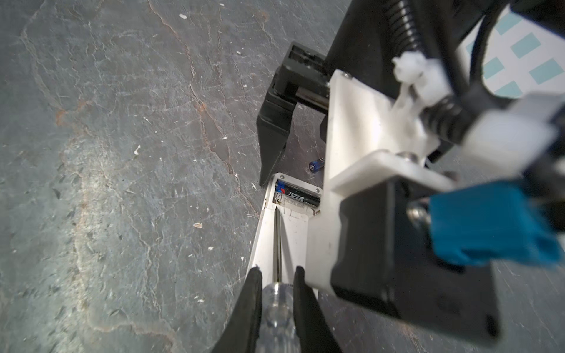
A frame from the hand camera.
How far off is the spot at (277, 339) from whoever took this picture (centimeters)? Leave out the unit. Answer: 6.7
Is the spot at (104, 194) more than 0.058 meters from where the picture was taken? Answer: Yes
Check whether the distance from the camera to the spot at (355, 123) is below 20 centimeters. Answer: Yes
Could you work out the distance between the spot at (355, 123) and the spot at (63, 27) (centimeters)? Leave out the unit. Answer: 26.4
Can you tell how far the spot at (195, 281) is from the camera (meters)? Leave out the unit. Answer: 0.141
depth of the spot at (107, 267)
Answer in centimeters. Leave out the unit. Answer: 12.8
